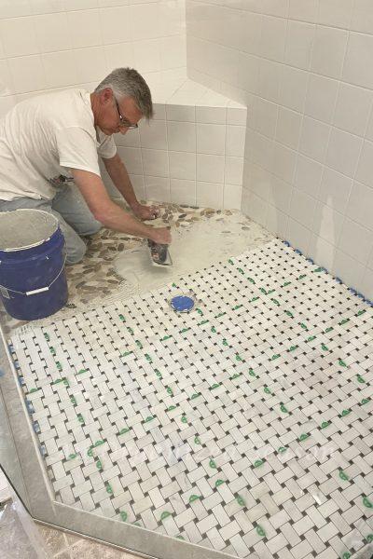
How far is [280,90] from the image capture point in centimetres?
192

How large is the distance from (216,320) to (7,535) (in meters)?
1.04

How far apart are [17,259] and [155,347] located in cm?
64

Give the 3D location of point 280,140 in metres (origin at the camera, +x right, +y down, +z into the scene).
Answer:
(0.45, -0.67, 2.03)

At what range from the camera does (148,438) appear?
1390mm

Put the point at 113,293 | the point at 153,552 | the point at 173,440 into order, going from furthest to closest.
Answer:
1. the point at 113,293
2. the point at 173,440
3. the point at 153,552

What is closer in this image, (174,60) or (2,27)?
(2,27)

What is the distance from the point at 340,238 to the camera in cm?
189

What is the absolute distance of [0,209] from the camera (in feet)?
6.26

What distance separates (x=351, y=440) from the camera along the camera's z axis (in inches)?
53.8

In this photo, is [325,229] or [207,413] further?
[325,229]

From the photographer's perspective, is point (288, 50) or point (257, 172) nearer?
point (288, 50)

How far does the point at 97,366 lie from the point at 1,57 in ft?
5.27

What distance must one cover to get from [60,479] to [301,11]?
1.92 meters

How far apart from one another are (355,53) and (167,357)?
1318 mm

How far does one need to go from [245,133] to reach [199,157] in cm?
31

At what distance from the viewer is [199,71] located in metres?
2.47

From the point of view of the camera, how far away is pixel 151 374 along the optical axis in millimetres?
1589

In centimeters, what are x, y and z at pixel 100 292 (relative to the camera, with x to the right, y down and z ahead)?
(-41, 6, 198)

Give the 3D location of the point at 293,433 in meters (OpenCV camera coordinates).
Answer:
(0.35, 0.51, 1.39)

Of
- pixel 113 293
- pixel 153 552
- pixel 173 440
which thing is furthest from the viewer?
pixel 113 293

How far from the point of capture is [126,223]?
1.73 metres

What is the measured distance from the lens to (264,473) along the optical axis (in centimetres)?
129
